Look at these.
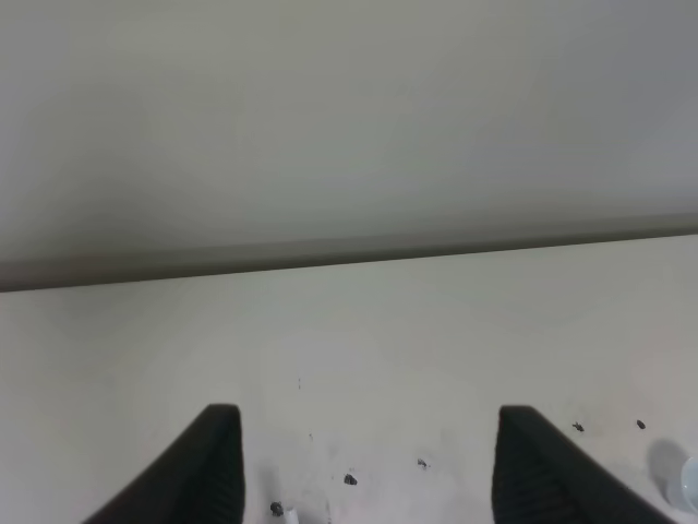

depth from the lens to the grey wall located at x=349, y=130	0.542 m.
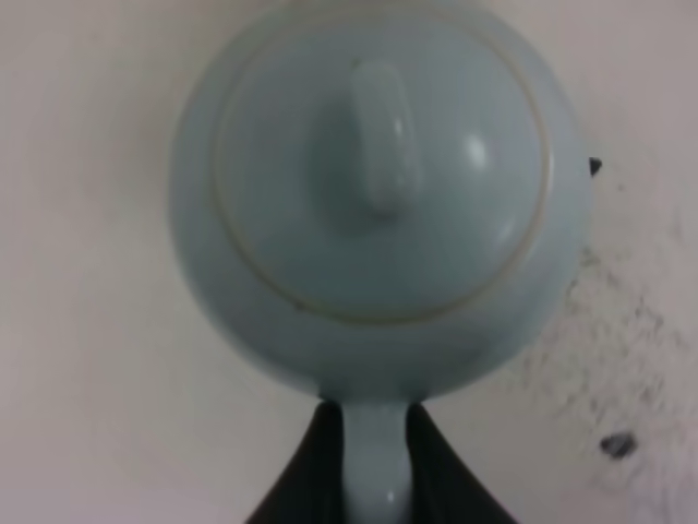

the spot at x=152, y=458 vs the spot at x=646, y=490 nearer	The spot at x=646, y=490.
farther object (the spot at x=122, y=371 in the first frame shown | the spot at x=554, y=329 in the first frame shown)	The spot at x=554, y=329 in the first frame shown.
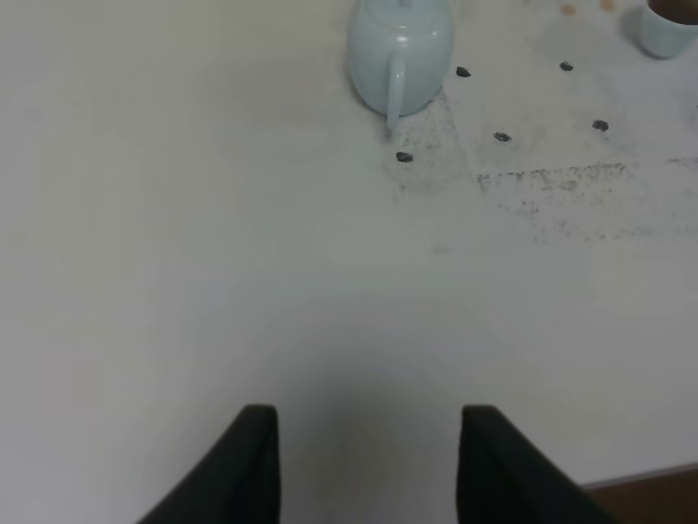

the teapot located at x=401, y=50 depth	0.400 m.
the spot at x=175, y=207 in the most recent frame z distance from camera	0.413 m.
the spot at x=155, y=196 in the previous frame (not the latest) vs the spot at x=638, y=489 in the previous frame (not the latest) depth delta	0.038 m.
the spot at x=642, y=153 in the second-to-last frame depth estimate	0.212 m.
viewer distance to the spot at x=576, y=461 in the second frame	0.226 m.
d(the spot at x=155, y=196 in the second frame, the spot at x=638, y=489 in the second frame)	0.203 m.
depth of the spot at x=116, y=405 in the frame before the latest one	0.273 m.
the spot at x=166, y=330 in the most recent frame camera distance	0.367 m.
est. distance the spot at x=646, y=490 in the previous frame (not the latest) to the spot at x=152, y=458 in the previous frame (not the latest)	0.185 m.
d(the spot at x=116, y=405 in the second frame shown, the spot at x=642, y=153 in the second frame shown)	0.219 m.
